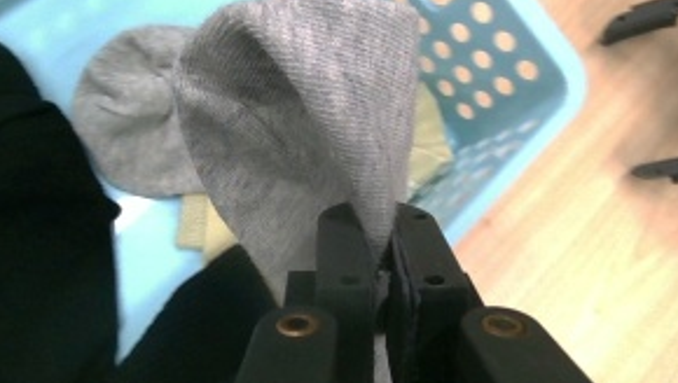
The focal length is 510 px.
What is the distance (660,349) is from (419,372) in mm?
277

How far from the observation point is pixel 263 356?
2.51 inches

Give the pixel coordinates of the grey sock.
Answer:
[295, 108]

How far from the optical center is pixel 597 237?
0.961 ft

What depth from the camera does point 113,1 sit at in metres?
0.231

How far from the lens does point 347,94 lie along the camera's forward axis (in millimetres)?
90

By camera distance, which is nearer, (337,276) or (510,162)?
(337,276)

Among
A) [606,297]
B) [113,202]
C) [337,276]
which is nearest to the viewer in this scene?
[337,276]

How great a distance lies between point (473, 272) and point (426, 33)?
0.122m

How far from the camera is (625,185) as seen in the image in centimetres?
30.4

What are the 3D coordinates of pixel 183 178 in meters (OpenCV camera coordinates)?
(-0.068, -0.005, 0.219)

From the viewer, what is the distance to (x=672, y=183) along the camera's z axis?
1.031 feet

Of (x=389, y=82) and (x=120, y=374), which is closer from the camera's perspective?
(x=389, y=82)

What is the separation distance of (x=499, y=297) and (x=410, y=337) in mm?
204

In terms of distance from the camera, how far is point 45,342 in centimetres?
19.5

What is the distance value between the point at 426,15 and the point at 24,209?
0.187 m

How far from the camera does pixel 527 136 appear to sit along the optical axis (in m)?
0.195

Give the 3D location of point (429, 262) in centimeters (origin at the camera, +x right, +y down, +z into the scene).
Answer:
(1.5, 1.2, 8.7)
